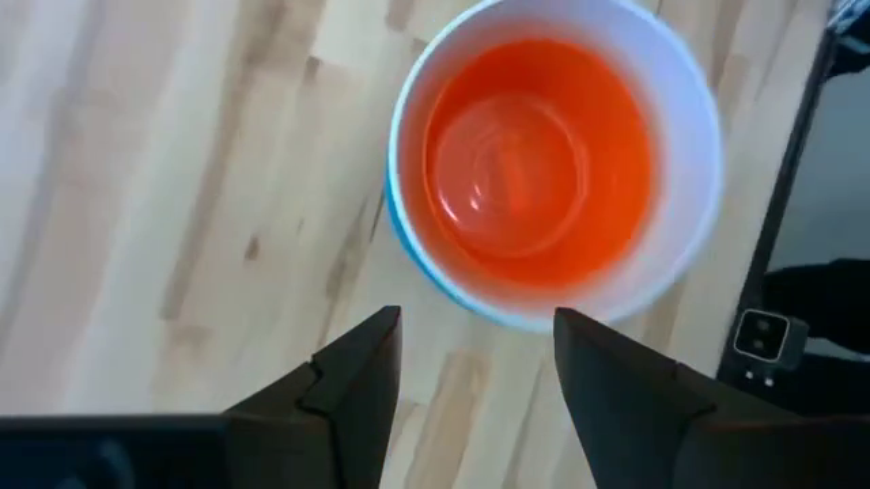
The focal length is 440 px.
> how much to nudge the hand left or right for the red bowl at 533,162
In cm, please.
right: 4.4 centimetres
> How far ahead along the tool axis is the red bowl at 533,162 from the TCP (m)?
0.158 metres
